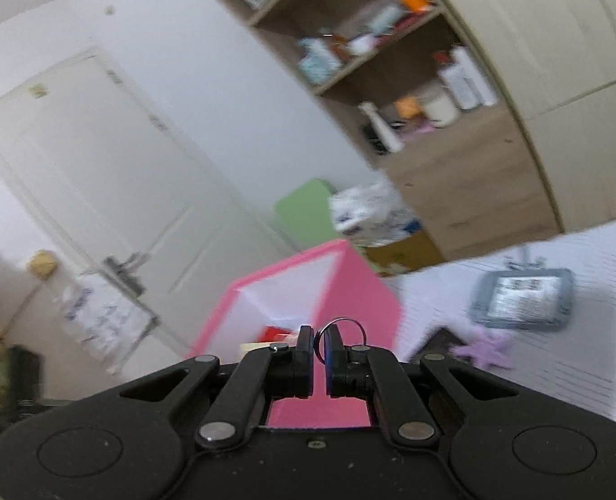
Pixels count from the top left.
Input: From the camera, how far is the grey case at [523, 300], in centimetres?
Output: 24.0 cm
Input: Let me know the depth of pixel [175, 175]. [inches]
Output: 57.7 in
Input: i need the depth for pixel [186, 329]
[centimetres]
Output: 129.0 cm
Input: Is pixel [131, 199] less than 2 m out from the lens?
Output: yes
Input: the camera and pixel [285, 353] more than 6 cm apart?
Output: yes
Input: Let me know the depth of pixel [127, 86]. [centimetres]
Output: 138.7 cm
